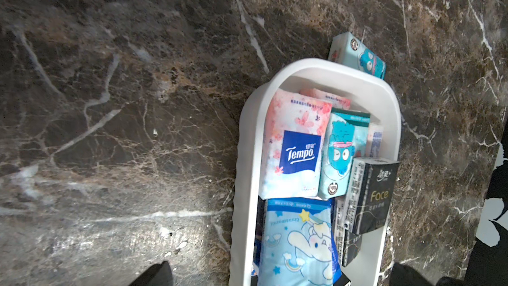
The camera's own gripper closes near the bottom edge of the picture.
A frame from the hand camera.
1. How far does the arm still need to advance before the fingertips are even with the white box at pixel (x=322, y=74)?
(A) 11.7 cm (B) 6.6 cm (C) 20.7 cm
(A) 11.7 cm
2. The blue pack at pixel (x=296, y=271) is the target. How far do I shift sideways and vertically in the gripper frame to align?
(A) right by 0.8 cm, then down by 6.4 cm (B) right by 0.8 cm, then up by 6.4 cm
(A) right by 0.8 cm, then down by 6.4 cm
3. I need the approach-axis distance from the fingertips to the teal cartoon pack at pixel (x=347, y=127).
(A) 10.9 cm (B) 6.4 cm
(A) 10.9 cm
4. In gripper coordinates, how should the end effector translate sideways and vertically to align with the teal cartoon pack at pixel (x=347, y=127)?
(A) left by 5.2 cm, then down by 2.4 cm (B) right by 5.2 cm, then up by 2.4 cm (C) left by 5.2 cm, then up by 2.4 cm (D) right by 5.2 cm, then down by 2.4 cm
(B) right by 5.2 cm, then up by 2.4 cm
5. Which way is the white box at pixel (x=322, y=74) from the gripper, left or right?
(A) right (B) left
(A) right
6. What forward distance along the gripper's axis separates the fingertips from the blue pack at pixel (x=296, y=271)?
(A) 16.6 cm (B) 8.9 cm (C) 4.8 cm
(C) 4.8 cm
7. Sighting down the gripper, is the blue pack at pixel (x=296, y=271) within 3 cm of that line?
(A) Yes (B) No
(B) No
